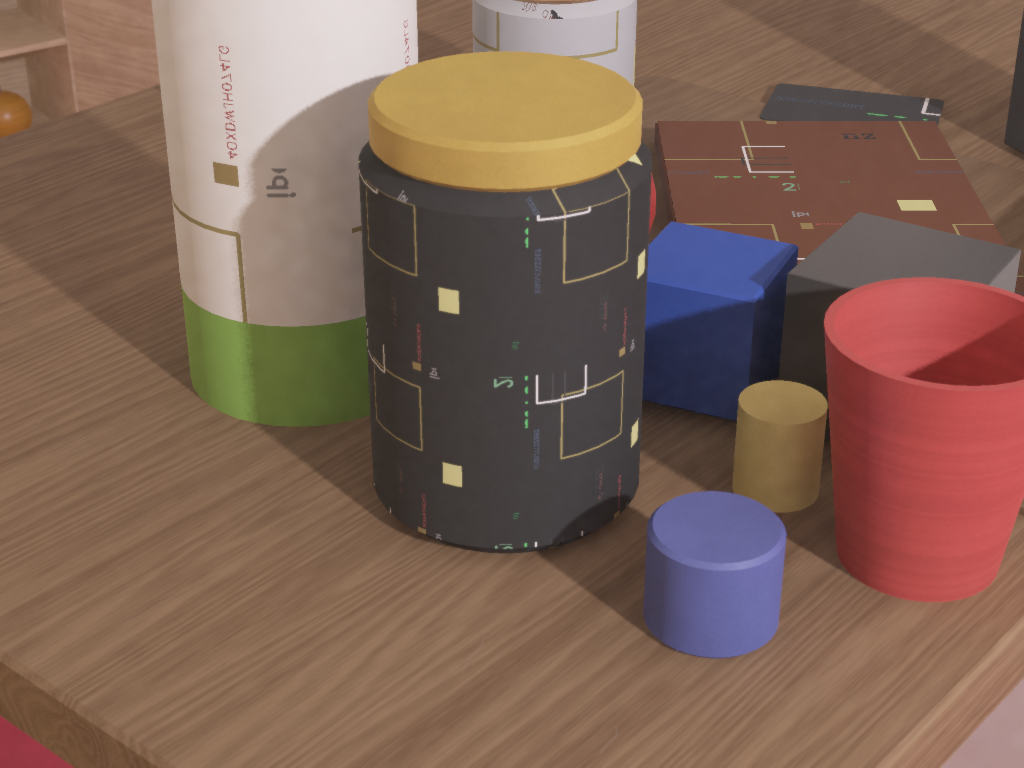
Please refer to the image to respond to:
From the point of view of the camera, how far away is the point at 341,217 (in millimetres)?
587

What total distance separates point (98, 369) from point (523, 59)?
0.22 meters

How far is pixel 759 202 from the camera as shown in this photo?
0.76 metres

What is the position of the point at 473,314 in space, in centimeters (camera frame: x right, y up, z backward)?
(-1.1, 2.0, -50.7)

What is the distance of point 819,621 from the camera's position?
0.52m

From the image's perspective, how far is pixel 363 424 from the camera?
0.62 metres

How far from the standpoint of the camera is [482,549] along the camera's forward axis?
54.9 centimetres

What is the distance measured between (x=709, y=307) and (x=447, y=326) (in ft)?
0.41

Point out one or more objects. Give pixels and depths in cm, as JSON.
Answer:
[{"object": "jar", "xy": [505, 296], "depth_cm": 50.3}]

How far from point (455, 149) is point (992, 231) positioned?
326 mm

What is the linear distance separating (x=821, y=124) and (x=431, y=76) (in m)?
0.35

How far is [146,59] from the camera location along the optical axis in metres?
2.25

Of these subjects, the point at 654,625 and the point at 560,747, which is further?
the point at 654,625

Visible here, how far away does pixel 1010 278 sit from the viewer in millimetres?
601

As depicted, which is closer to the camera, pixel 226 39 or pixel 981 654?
pixel 981 654

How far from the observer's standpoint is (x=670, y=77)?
93.9cm

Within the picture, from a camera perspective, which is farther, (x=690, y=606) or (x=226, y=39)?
(x=226, y=39)

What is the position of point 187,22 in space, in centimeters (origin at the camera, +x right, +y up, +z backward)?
(-10.3, 11.5, -55.9)
